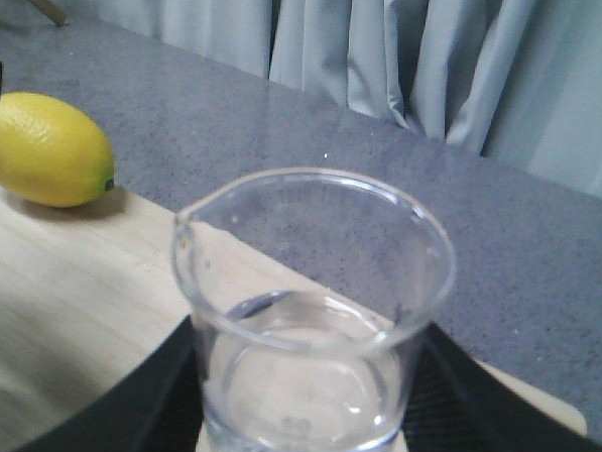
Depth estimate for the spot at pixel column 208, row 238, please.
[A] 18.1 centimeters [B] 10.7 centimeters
[B] 10.7 centimeters
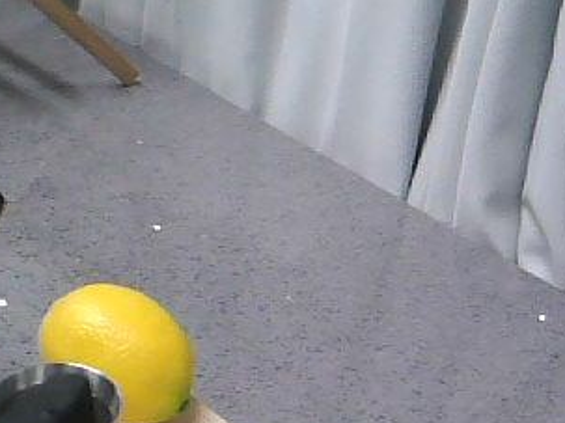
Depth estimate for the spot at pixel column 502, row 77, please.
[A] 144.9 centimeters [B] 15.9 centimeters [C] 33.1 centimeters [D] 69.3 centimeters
[D] 69.3 centimeters
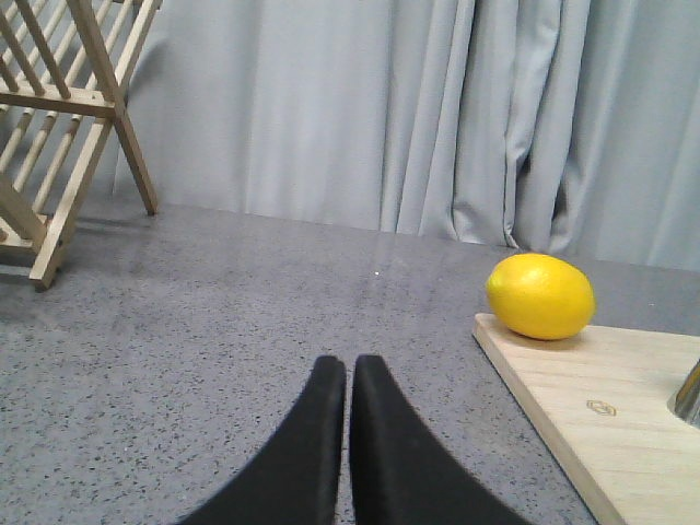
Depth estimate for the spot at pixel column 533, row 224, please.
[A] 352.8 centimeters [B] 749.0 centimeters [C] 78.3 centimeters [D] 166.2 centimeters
[C] 78.3 centimeters
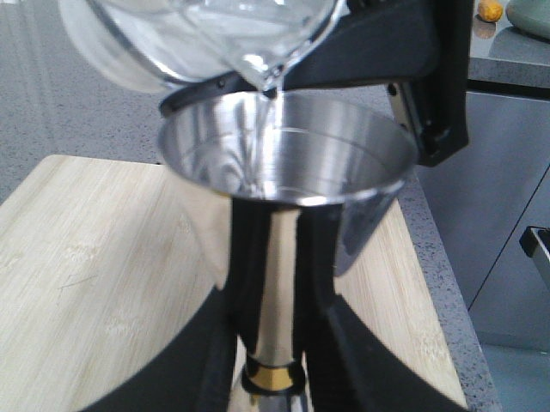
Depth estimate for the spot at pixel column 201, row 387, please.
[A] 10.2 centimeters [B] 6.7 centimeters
[B] 6.7 centimeters
